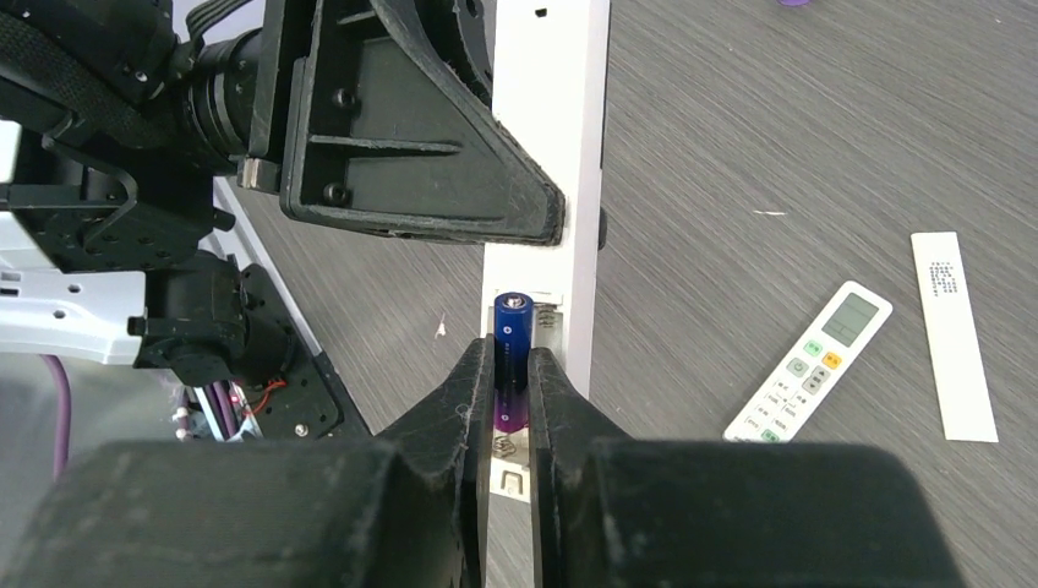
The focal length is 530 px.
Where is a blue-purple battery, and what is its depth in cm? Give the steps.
Location: (513, 305)
Opposite edges: (514, 293), (514, 431)
Size in pixels = 431 - 293 = 138 px
Real size: about 3.8 cm
Distance = focal length * real size / size in pixels = 530 * 3.8 / 138 = 14.6 cm
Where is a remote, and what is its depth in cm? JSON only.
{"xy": [819, 358], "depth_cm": 36.7}
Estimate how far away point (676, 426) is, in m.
0.393
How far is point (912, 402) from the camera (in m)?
0.361
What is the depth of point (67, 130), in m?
0.196
